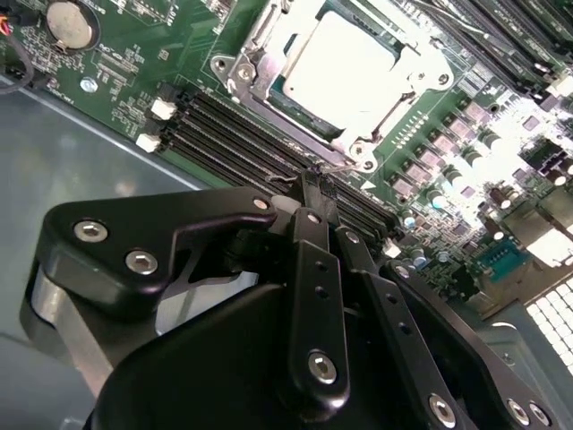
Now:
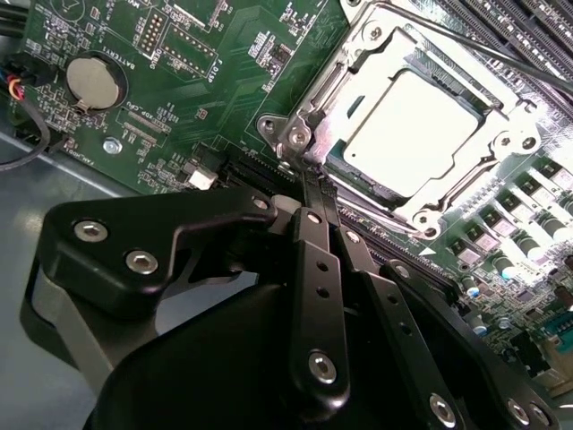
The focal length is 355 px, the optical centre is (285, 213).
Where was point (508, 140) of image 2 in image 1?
[423, 75]
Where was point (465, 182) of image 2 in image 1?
[392, 115]
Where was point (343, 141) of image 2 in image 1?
[282, 77]
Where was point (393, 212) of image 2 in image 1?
[332, 144]
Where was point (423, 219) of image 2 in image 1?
[359, 151]
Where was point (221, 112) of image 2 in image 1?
[180, 53]
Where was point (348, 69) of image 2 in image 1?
[281, 10]
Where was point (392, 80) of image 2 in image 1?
[318, 19]
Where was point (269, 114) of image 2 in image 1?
[220, 54]
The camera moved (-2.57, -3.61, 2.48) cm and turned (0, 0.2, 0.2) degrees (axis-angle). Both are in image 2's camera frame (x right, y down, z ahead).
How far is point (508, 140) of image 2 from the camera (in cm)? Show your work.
In image 1: (423, 75)
Lens distortion: small
Without the rotation = (423, 75) rotated by (0, -0.2, -0.2) degrees = (421, 75)
Shift in x = 421 - 508 = -87 px
Pixels from centre = 421 - 285 = 136 px
Depth = (focal length * move right - pixels from centre * move ahead) / shift = (355 * (-2.57) - 136 * 2.48) / (-87) = (-912.35 - 337.28) / (-87) = -1249.63 / (-87) = 14.4 cm
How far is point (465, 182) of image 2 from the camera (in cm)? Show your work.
In image 1: (392, 115)
Lens distortion: small
Without the rotation = (392, 115) rotated by (0, -0.2, -0.2) degrees = (390, 115)
Shift in x = 390 - 465 = -75 px
Pixels from centre = 390 - 285 = 105 px
Depth = (focal length * move right - pixels from centre * move ahead) / shift = (355 * (-2.57) - 105 * 2.48) / (-75) = (-912.35 - 260.4) / (-75) = -1172.75 / (-75) = 15.6 cm
